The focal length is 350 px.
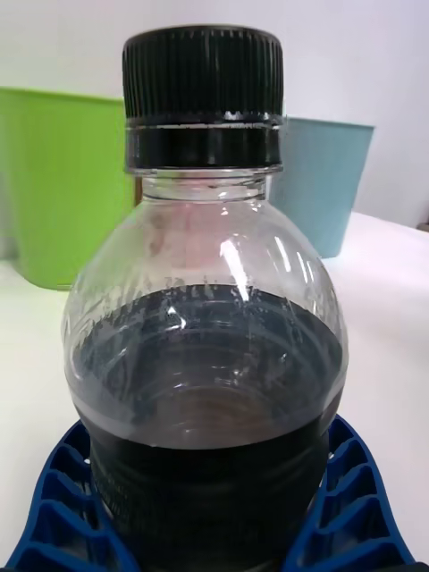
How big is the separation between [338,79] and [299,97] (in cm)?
13.1

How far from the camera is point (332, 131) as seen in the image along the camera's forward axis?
1.738 feet

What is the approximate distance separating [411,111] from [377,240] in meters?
0.573

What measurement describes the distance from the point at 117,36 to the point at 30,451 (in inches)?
20.93

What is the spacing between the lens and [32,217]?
399mm

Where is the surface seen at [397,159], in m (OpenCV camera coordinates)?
(0.586, -0.409, 1.110)

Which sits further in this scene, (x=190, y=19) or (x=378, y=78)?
(x=378, y=78)

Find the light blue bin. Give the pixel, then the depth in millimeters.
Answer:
(326, 182), 565 millimeters

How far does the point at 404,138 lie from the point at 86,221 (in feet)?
3.548

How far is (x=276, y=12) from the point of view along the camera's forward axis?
0.628 metres

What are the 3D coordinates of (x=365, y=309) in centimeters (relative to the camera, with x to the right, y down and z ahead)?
(19.8, 2.8, 45.6)

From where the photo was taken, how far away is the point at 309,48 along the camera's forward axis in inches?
27.80

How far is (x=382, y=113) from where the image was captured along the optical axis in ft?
3.131

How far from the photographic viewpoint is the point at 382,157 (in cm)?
105.2

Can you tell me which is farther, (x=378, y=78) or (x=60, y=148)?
(x=378, y=78)

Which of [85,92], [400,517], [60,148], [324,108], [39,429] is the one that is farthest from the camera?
[324,108]

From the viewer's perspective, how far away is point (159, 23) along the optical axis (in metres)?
0.517

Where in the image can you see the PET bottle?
[206,357]

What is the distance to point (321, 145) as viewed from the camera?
541 millimetres
